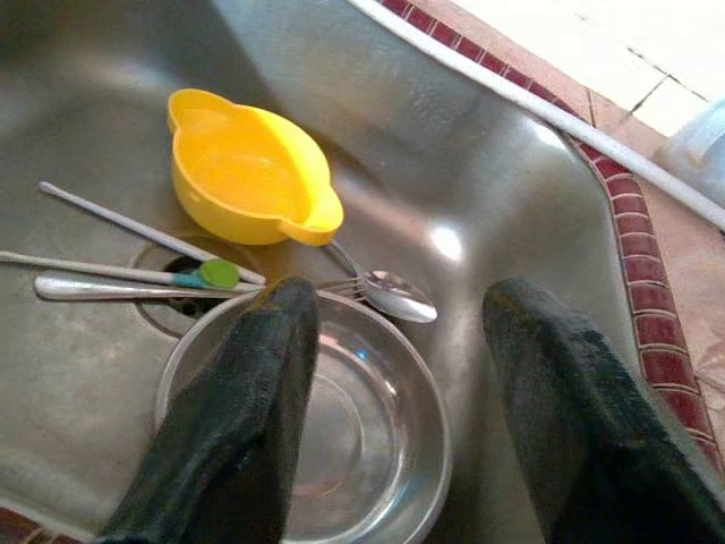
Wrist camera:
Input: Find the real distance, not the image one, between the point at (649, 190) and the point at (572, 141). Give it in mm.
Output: 56mm
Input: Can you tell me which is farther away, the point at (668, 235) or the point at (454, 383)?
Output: the point at (454, 383)
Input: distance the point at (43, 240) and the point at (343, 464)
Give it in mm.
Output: 216mm
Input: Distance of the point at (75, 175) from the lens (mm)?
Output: 292mm
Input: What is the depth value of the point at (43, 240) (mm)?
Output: 261mm
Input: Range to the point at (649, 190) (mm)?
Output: 282mm
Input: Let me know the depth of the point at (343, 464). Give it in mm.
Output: 258mm
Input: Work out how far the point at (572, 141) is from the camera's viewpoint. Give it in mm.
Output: 292mm
